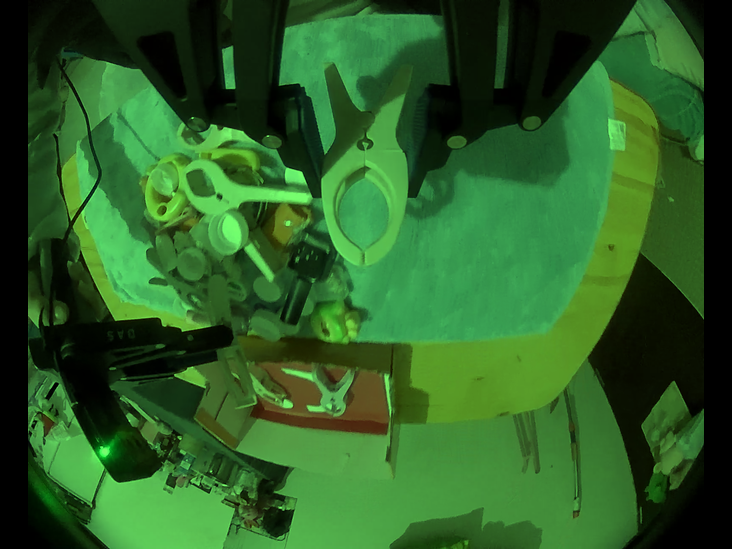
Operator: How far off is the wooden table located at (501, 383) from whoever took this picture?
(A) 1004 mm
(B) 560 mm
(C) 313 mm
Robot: C
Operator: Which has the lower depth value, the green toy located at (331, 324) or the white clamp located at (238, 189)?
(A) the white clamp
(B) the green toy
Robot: A
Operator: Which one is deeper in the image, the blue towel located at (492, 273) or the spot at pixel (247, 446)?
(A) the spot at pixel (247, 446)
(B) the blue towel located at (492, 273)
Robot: A
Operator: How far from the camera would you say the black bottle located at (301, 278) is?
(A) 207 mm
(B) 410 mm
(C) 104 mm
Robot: A
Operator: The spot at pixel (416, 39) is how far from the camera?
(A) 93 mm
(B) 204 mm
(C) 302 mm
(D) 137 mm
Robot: D
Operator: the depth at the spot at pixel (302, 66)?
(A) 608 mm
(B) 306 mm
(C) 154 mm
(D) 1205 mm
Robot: C
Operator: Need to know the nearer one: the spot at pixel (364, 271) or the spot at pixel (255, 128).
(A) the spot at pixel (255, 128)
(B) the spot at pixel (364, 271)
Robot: A
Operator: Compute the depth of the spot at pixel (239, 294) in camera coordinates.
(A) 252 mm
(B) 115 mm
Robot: A
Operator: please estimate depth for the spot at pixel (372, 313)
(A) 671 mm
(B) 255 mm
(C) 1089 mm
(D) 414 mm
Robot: B
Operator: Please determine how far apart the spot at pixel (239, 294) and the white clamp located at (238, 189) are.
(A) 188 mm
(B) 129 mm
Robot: B
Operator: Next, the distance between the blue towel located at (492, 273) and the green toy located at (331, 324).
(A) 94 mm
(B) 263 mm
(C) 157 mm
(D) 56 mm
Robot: C
